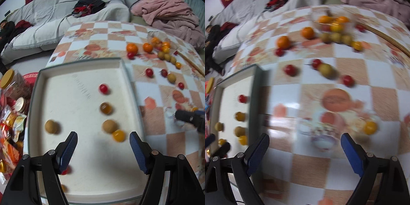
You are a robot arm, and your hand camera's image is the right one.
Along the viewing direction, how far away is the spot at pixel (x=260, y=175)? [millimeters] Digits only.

144

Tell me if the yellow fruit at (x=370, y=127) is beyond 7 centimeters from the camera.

Yes

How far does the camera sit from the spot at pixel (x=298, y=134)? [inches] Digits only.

6.3

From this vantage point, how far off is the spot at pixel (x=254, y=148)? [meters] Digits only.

0.073

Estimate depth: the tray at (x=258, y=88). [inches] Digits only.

7.6

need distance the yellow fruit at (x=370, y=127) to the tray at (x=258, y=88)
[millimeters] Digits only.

221

